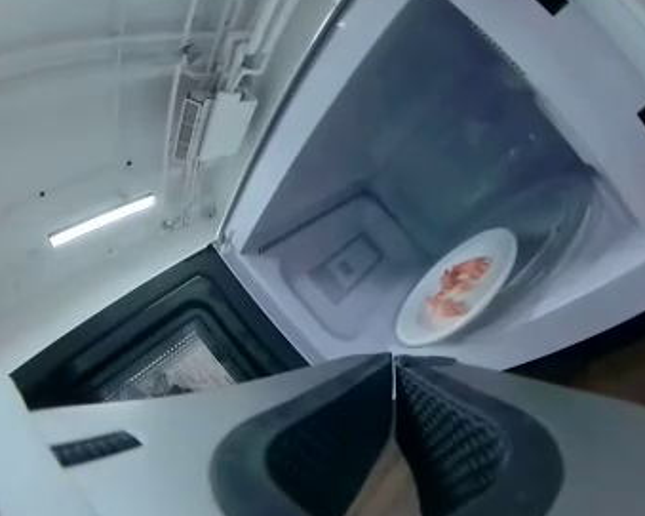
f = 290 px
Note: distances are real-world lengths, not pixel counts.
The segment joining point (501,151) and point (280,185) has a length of 28.6 cm.
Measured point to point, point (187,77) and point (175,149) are 85.3 cm apart.
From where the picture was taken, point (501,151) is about 30.5 cm away.
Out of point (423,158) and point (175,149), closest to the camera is point (423,158).
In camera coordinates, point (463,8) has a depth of 8.8 cm.
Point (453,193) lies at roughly 38.0 cm from the camera.
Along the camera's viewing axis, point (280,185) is 21.7 cm out.
